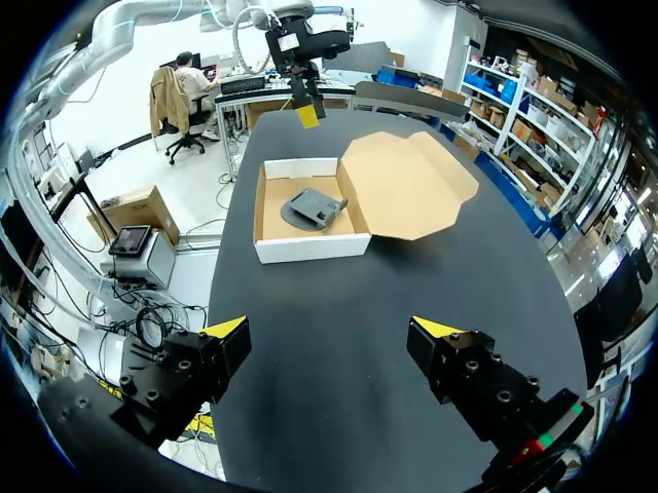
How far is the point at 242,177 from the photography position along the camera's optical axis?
39.2cm

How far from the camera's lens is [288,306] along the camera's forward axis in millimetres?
240

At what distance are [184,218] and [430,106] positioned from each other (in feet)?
8.137

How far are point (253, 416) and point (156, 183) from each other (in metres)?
2.400

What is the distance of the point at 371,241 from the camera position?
12.31 inches

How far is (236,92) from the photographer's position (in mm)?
1083

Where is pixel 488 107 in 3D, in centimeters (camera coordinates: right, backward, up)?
(217.2, -191.4, 193.1)

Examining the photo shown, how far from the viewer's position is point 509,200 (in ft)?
5.610

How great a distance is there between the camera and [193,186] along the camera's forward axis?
1580 millimetres

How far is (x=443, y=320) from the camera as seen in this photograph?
24.1 centimetres

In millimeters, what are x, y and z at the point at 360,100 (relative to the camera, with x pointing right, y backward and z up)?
(266, -1653, 1354)

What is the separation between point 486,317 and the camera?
0.796ft

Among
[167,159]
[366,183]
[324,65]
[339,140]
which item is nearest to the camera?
[366,183]

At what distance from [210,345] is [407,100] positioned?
7.544 feet

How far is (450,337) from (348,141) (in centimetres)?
55.7

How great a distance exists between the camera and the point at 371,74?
2014 mm

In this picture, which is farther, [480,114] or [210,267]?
[480,114]

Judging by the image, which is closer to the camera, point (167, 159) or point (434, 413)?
point (434, 413)

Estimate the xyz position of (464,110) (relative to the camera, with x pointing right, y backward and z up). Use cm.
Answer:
(146.7, -170.6, 151.3)

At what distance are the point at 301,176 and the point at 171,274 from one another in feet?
3.294

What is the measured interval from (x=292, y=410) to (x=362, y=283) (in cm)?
17.2

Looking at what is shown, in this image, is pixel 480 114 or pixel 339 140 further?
pixel 480 114

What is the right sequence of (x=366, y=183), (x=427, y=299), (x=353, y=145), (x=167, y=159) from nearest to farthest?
(x=427, y=299) < (x=366, y=183) < (x=353, y=145) < (x=167, y=159)
